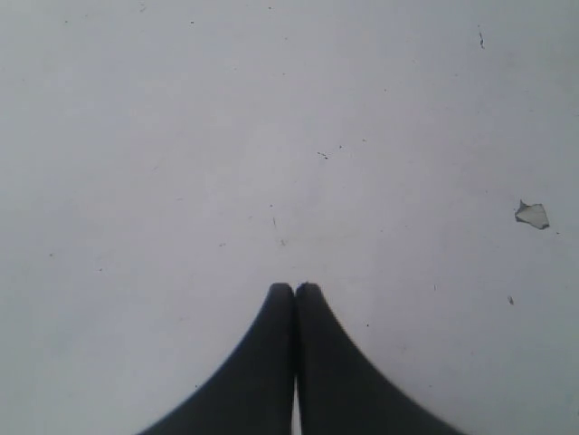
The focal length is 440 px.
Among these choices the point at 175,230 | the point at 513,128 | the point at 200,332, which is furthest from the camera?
the point at 513,128

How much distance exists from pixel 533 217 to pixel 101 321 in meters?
0.253

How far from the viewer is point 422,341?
0.727 feet

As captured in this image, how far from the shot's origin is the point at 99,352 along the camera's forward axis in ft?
0.684

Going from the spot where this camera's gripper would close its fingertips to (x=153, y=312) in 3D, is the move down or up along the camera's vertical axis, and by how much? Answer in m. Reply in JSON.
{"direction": "down", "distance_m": 0.025}

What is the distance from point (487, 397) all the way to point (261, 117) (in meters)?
0.218

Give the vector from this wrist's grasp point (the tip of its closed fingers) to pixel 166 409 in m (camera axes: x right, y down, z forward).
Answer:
(-0.054, 0.060, 0.076)

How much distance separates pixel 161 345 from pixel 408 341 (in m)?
0.120

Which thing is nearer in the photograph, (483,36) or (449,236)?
(449,236)

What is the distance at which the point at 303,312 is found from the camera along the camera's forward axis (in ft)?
0.320

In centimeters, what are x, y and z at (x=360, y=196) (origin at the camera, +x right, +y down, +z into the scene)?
(4.6, -0.1, 27.9)

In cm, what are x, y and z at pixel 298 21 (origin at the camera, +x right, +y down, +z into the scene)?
(1.0, -16.0, 40.8)

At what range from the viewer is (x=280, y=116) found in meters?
0.323

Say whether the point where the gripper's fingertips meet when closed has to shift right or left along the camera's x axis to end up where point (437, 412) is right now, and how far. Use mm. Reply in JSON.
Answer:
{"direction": "right", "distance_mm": 65}

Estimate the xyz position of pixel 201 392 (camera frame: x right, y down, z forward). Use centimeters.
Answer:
(-1.3, 3.0, 7.0)

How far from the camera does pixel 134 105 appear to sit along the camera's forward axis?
1.049 feet

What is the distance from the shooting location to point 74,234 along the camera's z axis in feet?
0.813

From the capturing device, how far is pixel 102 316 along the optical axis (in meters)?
0.219

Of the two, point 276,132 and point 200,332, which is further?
point 276,132

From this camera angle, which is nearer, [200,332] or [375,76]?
[200,332]

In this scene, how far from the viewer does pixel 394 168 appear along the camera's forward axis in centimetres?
29.7

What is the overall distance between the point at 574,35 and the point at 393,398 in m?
0.472

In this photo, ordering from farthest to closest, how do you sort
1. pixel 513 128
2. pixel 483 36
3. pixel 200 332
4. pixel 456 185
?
1. pixel 483 36
2. pixel 513 128
3. pixel 456 185
4. pixel 200 332

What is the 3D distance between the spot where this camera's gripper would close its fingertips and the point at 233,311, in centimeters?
11.2

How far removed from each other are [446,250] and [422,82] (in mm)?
161

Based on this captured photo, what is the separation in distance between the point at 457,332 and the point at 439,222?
0.069 meters

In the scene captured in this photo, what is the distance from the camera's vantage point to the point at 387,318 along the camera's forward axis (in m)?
0.228
